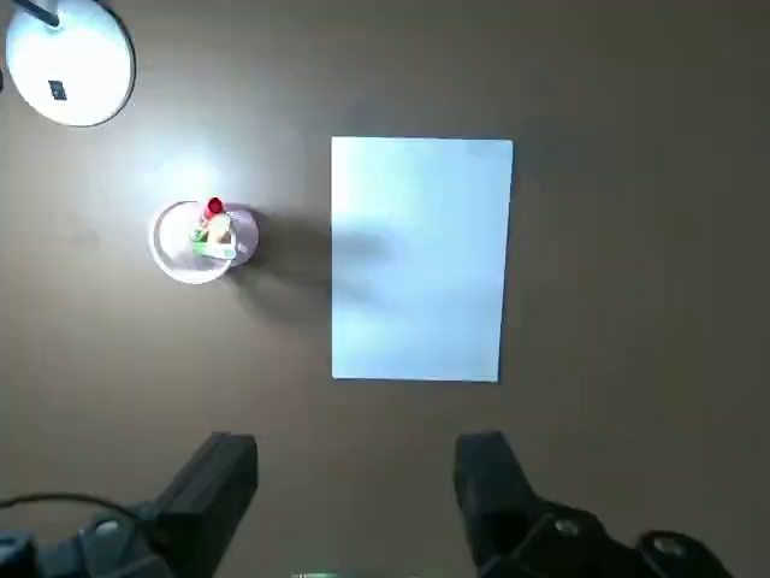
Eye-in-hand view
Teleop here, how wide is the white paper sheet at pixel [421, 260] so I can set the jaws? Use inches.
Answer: 8.4 in
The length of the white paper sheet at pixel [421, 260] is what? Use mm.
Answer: 298 mm
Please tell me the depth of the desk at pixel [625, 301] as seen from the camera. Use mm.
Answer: 581 mm
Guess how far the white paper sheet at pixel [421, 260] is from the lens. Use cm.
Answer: 57.2 cm
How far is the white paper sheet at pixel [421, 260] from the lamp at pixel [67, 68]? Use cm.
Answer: 45.0 cm
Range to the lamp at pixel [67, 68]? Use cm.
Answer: 50.8 cm
